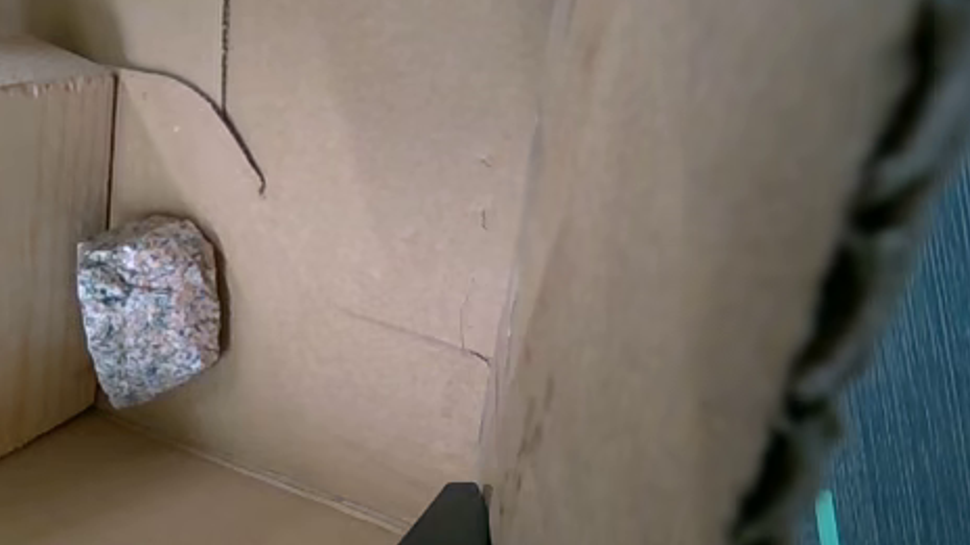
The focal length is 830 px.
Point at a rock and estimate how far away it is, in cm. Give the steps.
Pixel: (147, 293)
Opposite edges: (136, 221), (167, 389)
Apparent size = sqrt((167 - 136)^2 + (389 - 221)^2) = 171 px
True size: about 5.1 cm
Depth = focal length * true size / apparent size = 830 * 5.1 / 171 = 24.8 cm
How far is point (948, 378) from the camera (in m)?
0.190
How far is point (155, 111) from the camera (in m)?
0.234
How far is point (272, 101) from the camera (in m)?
0.218
